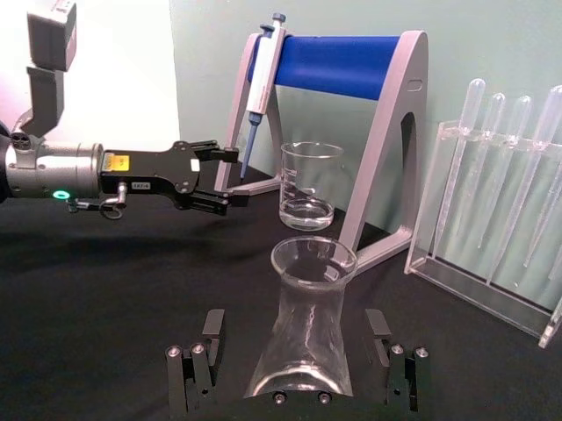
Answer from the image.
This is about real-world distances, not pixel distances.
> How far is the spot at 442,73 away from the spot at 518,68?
Around 8.3 cm.
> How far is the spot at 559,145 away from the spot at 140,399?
Around 41.0 cm.
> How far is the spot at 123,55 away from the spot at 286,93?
Around 55.7 cm.
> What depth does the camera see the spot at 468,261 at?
Around 44.4 cm.
